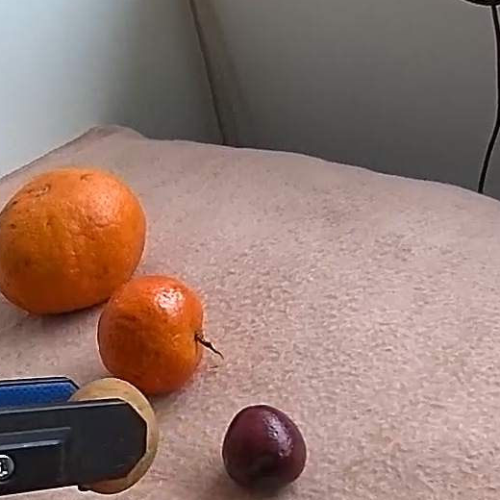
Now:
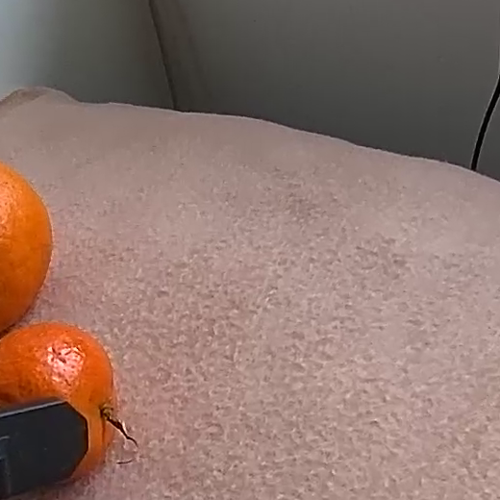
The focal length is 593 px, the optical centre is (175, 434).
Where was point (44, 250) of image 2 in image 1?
[141, 238]
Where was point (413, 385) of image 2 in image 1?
[416, 327]
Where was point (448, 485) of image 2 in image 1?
[443, 386]
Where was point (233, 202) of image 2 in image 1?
[281, 213]
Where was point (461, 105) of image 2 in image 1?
[466, 143]
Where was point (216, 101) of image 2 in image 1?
[261, 145]
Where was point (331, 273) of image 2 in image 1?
[356, 258]
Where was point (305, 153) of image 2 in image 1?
[336, 178]
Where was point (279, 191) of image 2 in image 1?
[317, 205]
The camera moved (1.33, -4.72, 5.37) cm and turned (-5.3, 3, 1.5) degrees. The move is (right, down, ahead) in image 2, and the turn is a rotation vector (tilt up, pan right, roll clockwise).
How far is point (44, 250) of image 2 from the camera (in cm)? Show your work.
Match in image 1: (141, 238)
Lens distortion: too large to triangulate
Depth: about 18.6 cm
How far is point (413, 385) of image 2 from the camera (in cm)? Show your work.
Match in image 1: (416, 327)
Lens distortion: too large to triangulate
Depth: about 14.9 cm
